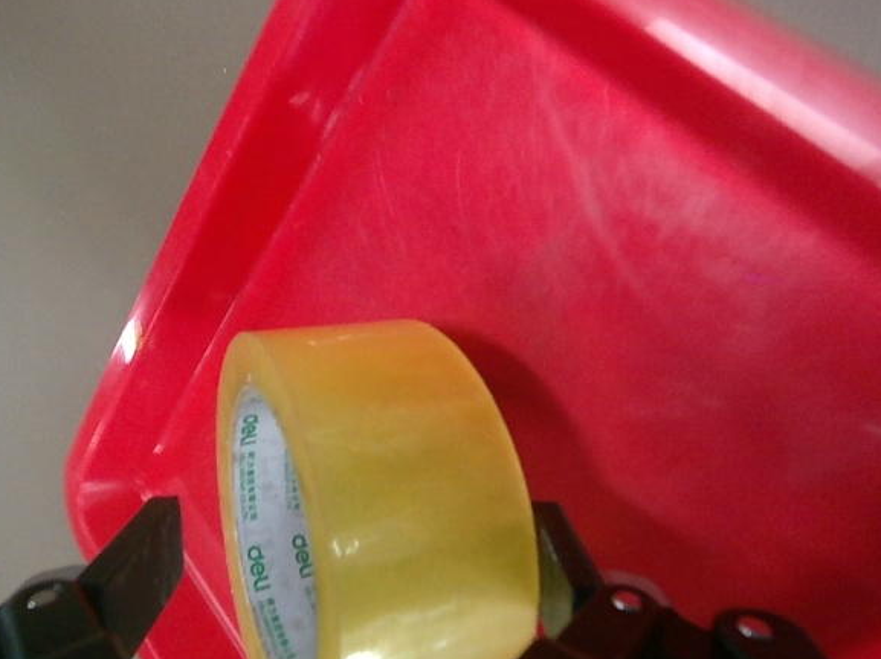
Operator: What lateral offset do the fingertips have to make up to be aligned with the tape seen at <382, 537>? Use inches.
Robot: right 0.3 inches
